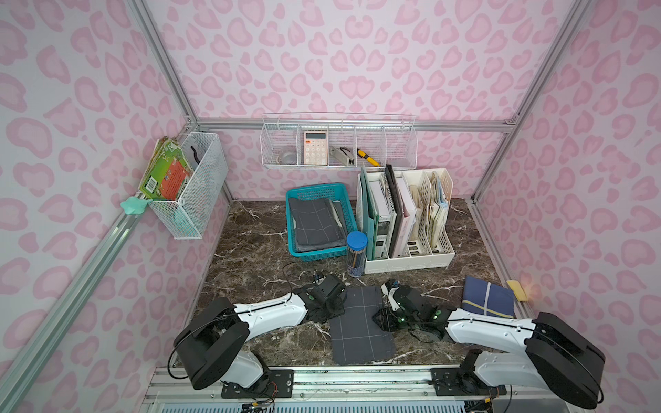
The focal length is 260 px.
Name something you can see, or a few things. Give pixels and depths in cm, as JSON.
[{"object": "beige grey folded pillowcase", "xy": [337, 206], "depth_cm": 115.6}, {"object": "blue lid pencil jar", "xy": [357, 241], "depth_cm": 82.7}, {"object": "navy blue folded pillowcase", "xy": [480, 295], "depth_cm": 91.4}, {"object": "teal plastic basket", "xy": [301, 192], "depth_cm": 114.0}, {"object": "pink white book", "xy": [407, 202], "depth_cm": 87.3}, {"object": "grey stapler", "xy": [346, 160], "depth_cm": 90.5}]
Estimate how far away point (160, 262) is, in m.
0.823
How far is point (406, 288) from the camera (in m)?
0.706
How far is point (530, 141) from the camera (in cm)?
94.0
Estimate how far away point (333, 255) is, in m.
1.006
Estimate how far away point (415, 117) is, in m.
0.972
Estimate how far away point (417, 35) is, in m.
0.781
